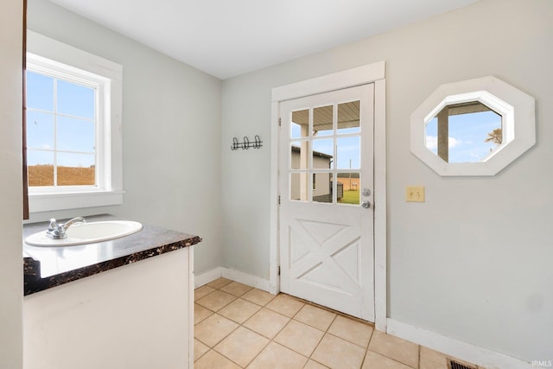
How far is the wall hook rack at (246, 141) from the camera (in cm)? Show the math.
Edges: (231, 144), (262, 141)
Physical size ≈ 36.0 cm
Size in pixels = √((262 − 231)² + (144 − 141)²) = 31 px
Focal length ≈ 230 px
Distance = focal length × physical size / size in pixels = 230 × 36.0 / 31 = 267.1 cm
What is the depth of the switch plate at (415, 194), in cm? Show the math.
Edges: (405, 194), (425, 194)
Physical size ≈ 14.6 cm
Size in pixels = 425 − 405 = 20 px
Distance = focal length × physical size / size in pixels = 230 × 14.6 / 20 = 167.9 cm
